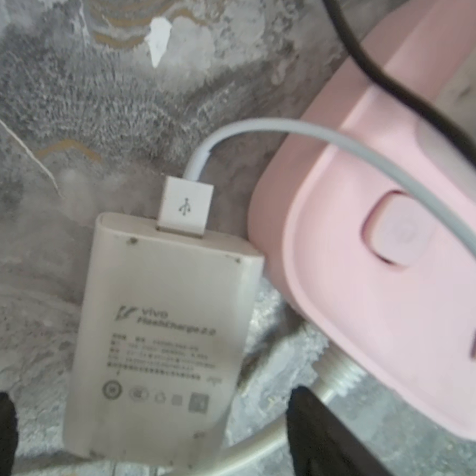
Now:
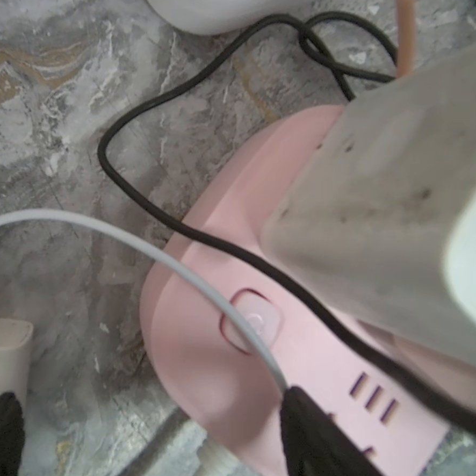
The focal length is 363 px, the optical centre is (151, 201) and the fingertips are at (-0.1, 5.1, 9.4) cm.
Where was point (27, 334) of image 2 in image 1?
[253, 248]
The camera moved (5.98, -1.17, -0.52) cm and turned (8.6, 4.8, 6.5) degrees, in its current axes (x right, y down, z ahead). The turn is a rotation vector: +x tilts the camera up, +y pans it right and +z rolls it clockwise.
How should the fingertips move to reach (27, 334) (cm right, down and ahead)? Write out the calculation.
In image 1: (253, 248)
Lens distortion: small
Without the rotation = (253, 248) rotated by (-8.6, -4.8, -6.5) degrees = (231, 293)
Parallax in x = 231 - 27 = 204 px
Pixels from centre = 231 - 151 = 80 px
Depth = (focal length * move right - pixels from centre * move ahead) / parallax = (363 * 5.98 - 80 * (-0.52)) / 204 = (2170.74 - (-41.6)) / 204 = 2212.34 / 204 = 10.8 cm
Right of the camera: about -3.7 cm
Down from the camera: about 3.7 cm
Offset = (right, down, depth) - fingertips = (-3.7, 3.7, 10.8) - (-0.1, 5.1, 9.4) = (-3.6, -1.4, 1.4) cm
Would the fingertips close on that exact spot? no
